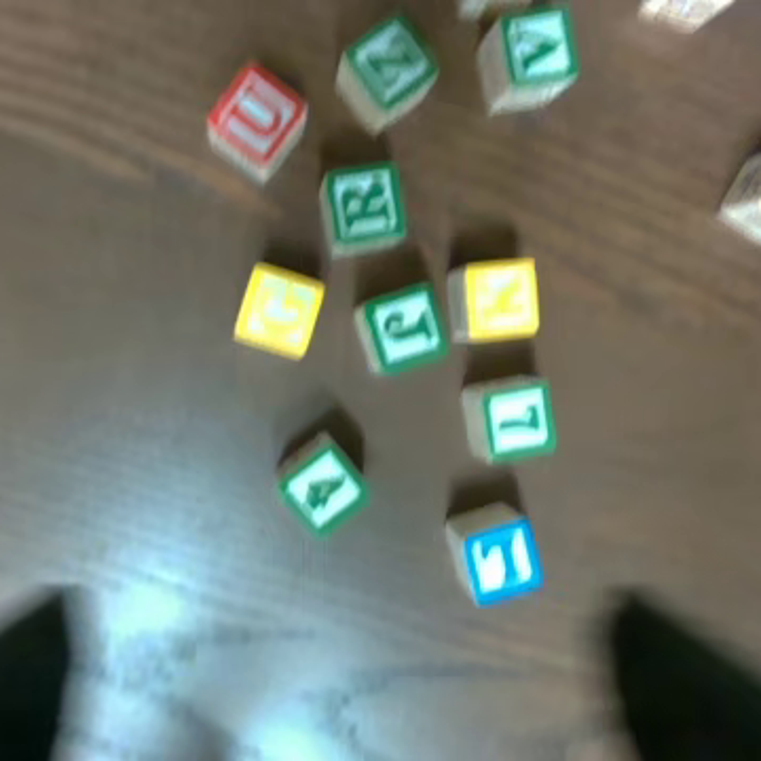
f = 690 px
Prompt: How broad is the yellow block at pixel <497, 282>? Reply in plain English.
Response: Looks like 1.2 inches.

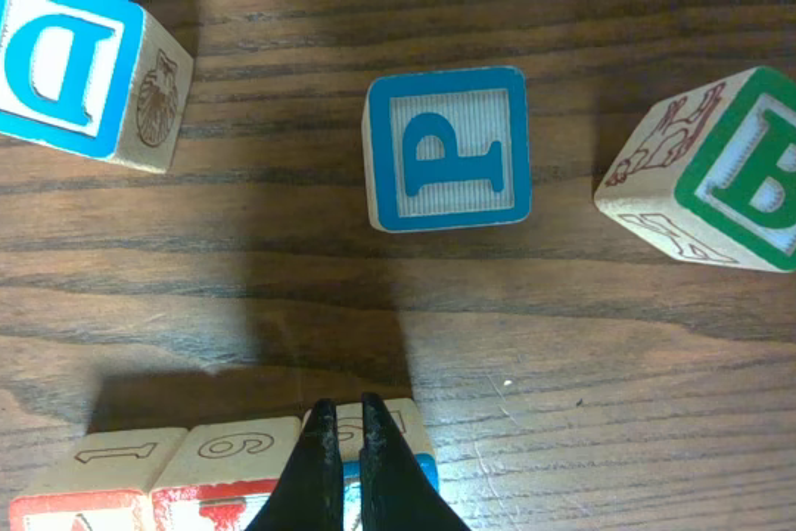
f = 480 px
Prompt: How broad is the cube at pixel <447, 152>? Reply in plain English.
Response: Looks like 1.2 inches.

